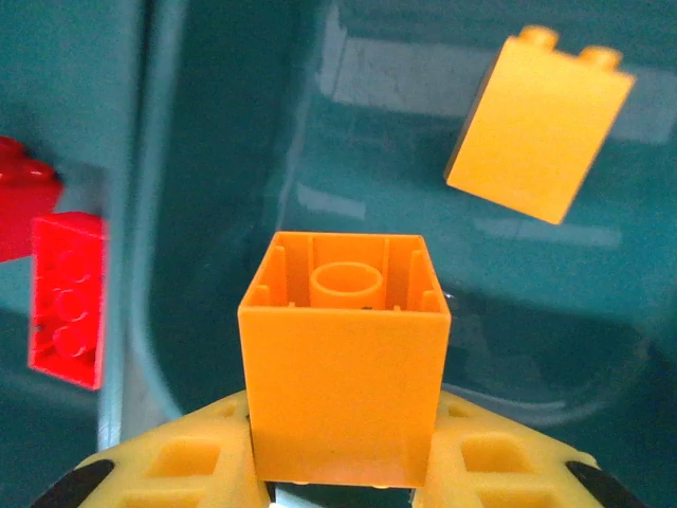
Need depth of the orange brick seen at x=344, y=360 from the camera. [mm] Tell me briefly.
The camera is 65 mm from the orange brick seen at x=344, y=360.

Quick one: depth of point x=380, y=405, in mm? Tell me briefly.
I'd say 67 mm.

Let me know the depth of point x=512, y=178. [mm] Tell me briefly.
109 mm, roughly.

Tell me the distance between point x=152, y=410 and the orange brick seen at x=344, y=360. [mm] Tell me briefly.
I'd say 73 mm.

